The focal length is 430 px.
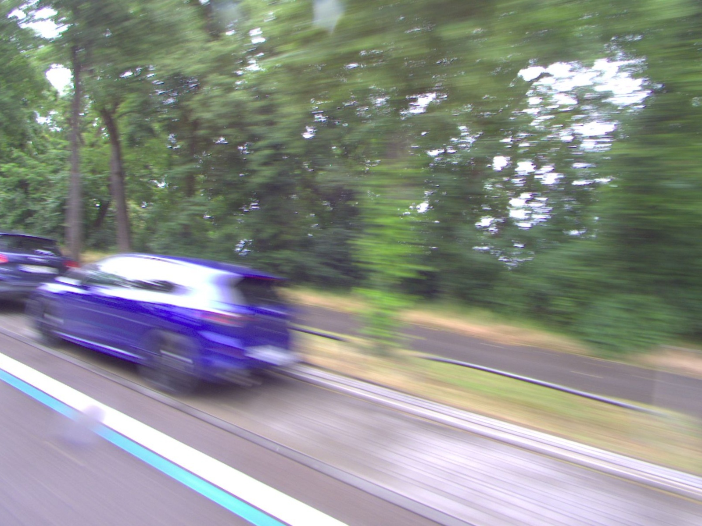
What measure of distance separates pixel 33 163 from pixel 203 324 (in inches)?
1208

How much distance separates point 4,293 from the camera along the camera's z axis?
24.5 ft

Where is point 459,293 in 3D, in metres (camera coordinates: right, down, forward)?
(3.88, 1.05, 15.54)

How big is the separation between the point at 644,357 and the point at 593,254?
336cm

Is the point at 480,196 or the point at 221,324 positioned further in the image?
the point at 480,196

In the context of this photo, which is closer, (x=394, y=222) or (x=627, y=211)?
(x=394, y=222)

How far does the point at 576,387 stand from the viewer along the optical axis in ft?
23.4

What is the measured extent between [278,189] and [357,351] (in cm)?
983

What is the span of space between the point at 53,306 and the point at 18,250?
2.85 meters

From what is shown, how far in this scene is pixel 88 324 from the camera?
543cm

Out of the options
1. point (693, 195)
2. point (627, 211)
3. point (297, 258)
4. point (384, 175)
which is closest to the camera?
point (384, 175)

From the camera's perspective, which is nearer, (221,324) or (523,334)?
(221,324)

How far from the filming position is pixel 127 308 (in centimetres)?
500

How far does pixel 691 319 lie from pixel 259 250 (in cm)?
1294

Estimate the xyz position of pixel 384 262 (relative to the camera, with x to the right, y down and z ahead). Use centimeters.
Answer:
(54, -1, 701)

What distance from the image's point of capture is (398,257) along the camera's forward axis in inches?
280

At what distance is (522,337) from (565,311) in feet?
4.12

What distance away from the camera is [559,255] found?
13.7 meters

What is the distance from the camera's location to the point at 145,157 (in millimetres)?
24497

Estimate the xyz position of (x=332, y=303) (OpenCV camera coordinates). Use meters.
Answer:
(-0.60, 1.21, 13.54)

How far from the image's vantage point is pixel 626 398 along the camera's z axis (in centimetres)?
701

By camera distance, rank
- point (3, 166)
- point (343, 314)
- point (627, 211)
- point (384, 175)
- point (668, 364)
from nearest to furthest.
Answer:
point (384, 175)
point (668, 364)
point (627, 211)
point (343, 314)
point (3, 166)

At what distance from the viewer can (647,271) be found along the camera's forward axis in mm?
9738
